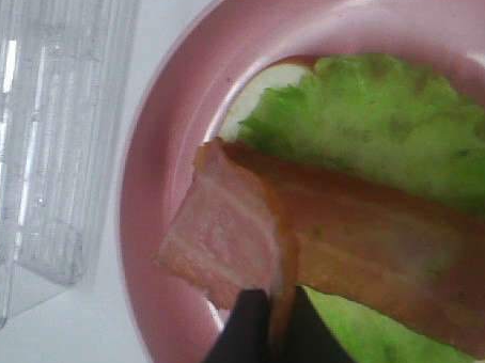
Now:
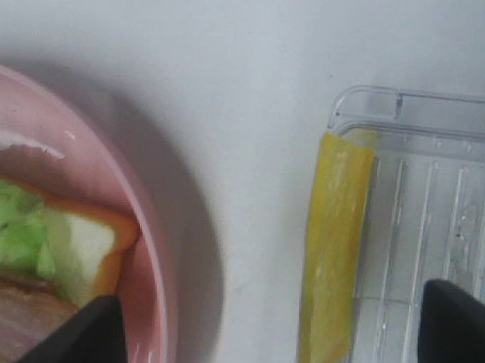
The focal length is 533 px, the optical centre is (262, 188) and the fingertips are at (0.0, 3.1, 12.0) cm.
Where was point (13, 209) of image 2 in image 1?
[469, 134]
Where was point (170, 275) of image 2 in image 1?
out of view
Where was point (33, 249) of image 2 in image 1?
out of view
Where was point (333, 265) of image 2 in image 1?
out of view
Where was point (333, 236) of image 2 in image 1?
out of view
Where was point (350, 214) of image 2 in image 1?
out of view
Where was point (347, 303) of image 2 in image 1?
out of view
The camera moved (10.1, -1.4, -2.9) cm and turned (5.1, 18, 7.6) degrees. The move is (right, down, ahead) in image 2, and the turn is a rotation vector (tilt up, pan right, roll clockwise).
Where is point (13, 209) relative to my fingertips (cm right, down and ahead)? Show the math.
Same point in image 1: (469, 134)
Lens distortion: small
Corrected for the turn = (469, 134) rotated by (-5.1, -18, -7.6) degrees = (287, 170)
Disparity in x = 287 − 13 = 274 px
Pixels from centre = 287 − 262 = 25 px
Depth = (focal length × move right − pixels from centre × move ahead) / disparity = (533 × 10.1 − 25 × (-2.9)) / 274 = (5383.3 − (-72.5)) / 274 = 5455.8 / 274 = 19.9 cm
Right of the camera = (x − centre x) × depth / focal length = (13 − 262) × 19.9 / 533 = -9.3 cm
Down from the camera = (y − centre y) × depth / focal length = (209 − 188) × 19.9 / 533 = 0.8 cm
From the fingertips = (right, down, depth) − fingertips = (-9.3, 0.8, 19.9) − (0.0, 3.1, 12.0) = (-9.3, -2.3, 7.9) cm
Is that point where the fingertips would close? no
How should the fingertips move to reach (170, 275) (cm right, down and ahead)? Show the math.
Same point in image 1: out of view, so can't triangulate
Depth by eye ≈ 20.5 cm
Right of the camera = (x − centre x) × depth / focal length = (170 − 262) × 20.5 / 533 = -3.5 cm
Down from the camera = (y − centre y) × depth / focal length = (275 − 188) × 20.5 / 533 = 3.3 cm
From the fingertips = (right, down, depth) − fingertips = (-3.5, 3.3, 20.5) − (0.0, 3.1, 12.0) = (-3.5, 0.2, 8.5) cm
Is that point where the fingertips would close? no
